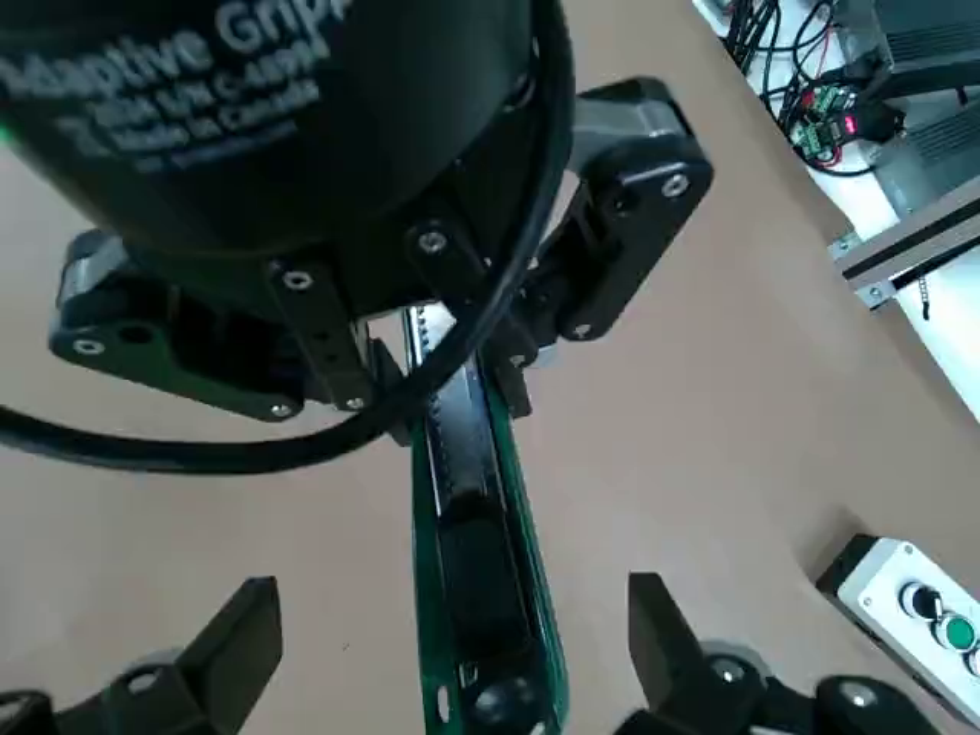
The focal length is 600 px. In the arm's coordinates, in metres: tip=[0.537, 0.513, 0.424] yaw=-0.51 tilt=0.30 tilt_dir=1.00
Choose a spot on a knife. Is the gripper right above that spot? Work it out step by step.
Knife: pixel (476, 582)
Spot straight below the gripper: (459, 577)
Gap right in the image ≈ 0.005 m
Gap up in the image ≈ 0.002 m
Image right, in the arm's axes = (cos(yaw), sin(yaw)) = (cos(-0.51), sin(-0.51)) = (0.873, -0.488)
Image up, in the arm's axes = (-sin(yaw), cos(yaw)) = (0.488, 0.873)
Move = gap right * image right + gap up * image up = 0.005 * (0.873, -0.488) + 0.002 * (0.488, 0.873) = (0.005, -0.001) m
New position = tip + move = (0.537, 0.513) + (0.005, -0.001) = (0.542, 0.512) m
Distance to move = sqrt(0.005^2 + (-0.001)^2) = 0.005 m
Lined up (within 0.02 m)? 0.005 < 0.02, so yes
